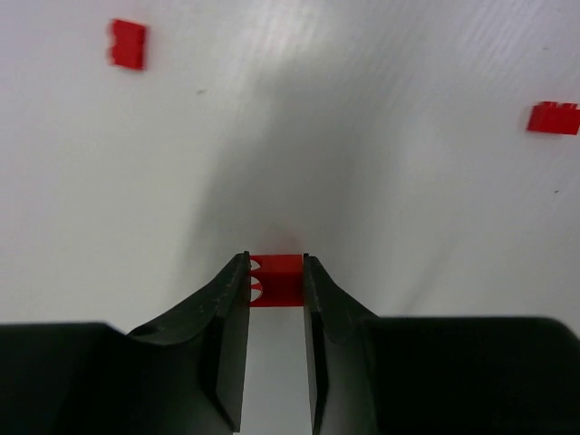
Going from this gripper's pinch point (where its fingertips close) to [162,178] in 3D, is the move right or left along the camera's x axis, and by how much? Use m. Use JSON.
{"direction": "left", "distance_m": 0.048}

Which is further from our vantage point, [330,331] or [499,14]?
[499,14]

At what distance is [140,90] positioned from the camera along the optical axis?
13.7cm

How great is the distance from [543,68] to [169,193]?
0.156 m

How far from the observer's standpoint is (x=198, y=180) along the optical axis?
149 mm

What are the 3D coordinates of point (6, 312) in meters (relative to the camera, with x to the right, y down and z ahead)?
(-0.141, 0.046, 0.173)

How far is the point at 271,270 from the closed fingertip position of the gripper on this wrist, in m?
0.008

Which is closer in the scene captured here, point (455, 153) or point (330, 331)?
point (330, 331)

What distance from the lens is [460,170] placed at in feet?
0.483

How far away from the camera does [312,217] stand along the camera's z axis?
15.5 centimetres

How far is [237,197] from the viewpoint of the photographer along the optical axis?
0.152m

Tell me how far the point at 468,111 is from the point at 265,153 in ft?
0.270

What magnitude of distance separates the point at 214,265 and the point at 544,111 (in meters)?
0.150

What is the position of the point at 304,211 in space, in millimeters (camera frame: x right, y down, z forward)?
(5, -3, 154)

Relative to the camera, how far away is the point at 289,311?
172mm

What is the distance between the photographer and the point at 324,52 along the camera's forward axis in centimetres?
13.2

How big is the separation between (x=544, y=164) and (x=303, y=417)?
173 millimetres

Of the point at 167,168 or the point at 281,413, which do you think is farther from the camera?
the point at 281,413

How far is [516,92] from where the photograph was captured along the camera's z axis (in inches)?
5.37

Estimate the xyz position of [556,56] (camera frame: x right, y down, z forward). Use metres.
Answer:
(0.099, -0.060, 0.132)

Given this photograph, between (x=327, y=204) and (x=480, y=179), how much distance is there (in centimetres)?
6.5

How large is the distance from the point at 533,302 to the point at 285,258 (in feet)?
0.399

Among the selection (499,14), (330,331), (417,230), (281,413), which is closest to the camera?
(330,331)

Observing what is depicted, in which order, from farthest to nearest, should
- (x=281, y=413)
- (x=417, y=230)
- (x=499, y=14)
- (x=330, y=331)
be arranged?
(x=281, y=413), (x=417, y=230), (x=499, y=14), (x=330, y=331)

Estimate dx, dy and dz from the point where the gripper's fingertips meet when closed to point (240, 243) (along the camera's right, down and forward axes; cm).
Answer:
(-1.7, -0.7, 1.0)

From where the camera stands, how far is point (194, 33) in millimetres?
130

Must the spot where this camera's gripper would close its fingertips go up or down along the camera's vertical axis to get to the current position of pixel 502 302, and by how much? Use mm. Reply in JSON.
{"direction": "down", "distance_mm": 22}
